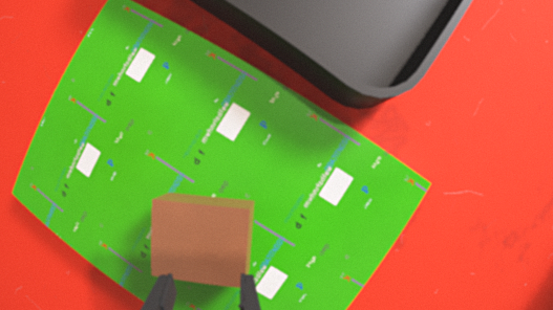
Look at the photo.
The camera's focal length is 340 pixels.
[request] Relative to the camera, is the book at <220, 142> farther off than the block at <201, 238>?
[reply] yes
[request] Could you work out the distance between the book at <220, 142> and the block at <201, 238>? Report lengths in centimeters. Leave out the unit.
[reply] 4.3
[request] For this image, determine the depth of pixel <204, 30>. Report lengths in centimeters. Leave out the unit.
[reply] 15.8
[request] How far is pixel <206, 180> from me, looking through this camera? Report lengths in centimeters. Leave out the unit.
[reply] 14.5
